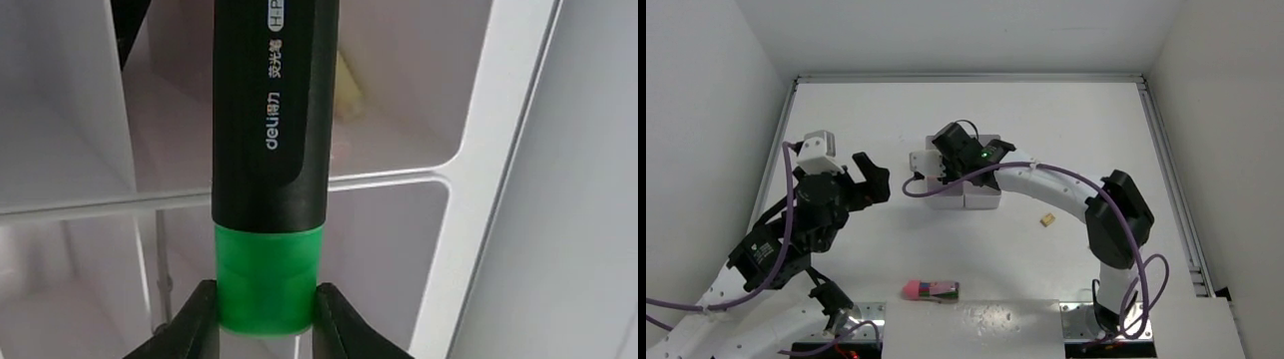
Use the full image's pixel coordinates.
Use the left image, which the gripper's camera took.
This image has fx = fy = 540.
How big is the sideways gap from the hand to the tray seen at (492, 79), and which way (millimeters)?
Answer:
The sideways correction needed to align the end effector with the tray seen at (492, 79) is 178 mm right.
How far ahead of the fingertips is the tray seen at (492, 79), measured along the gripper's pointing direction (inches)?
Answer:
Depth-wise, along the approach, the tray seen at (492, 79) lies in front of the fingers by 10.8 in.
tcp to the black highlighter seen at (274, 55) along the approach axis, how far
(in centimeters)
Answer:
The gripper's remaining advance to be level with the black highlighter seen at (274, 55) is 1.3 cm.
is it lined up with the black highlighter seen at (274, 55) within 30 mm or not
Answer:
no
